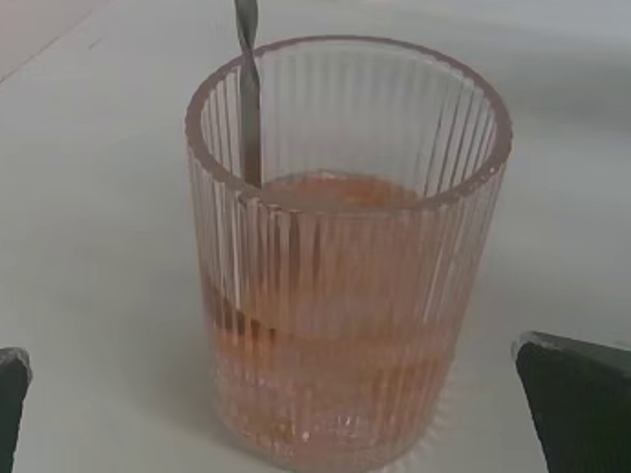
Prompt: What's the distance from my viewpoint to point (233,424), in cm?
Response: 20.3 cm

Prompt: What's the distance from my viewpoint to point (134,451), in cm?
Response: 20.0 cm

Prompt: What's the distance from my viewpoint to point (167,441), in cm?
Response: 20.3 cm

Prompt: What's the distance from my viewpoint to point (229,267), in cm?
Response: 16.3 cm

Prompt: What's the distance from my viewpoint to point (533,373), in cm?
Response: 10.1 cm

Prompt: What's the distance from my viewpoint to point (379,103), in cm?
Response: 19.3 cm

